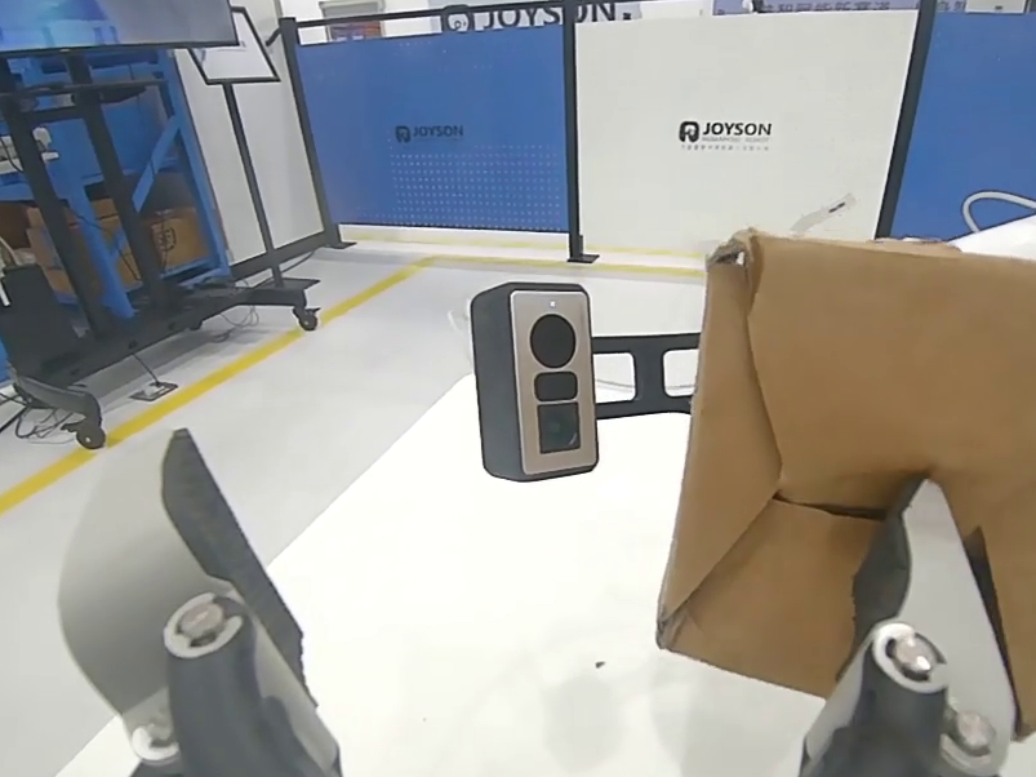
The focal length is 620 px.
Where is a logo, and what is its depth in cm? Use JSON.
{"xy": [703, 137], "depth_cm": 266.4}
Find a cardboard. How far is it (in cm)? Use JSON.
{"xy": [852, 368], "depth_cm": 11.3}
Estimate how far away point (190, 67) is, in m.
2.50
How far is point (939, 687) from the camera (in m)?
0.07
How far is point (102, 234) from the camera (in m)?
2.26
